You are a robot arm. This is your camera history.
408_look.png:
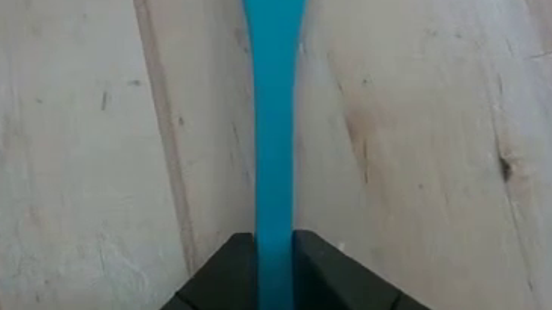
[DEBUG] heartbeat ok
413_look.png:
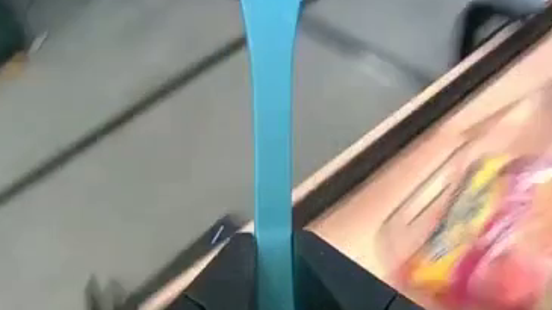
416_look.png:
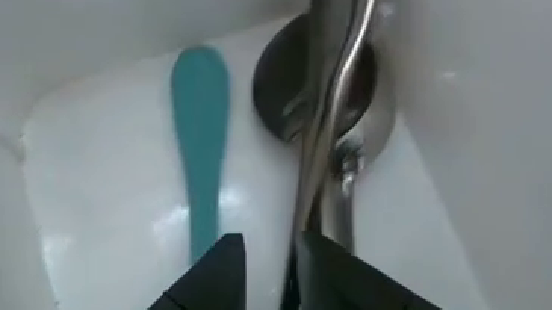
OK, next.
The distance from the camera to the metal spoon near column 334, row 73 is 13.4 cm.
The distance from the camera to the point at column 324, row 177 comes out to 13.8 cm.
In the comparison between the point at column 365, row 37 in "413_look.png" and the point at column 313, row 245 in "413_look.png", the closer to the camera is the point at column 313, row 245 in "413_look.png".
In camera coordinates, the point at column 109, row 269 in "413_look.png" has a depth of 162.4 cm.
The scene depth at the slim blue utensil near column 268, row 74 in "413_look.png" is 11.3 cm.
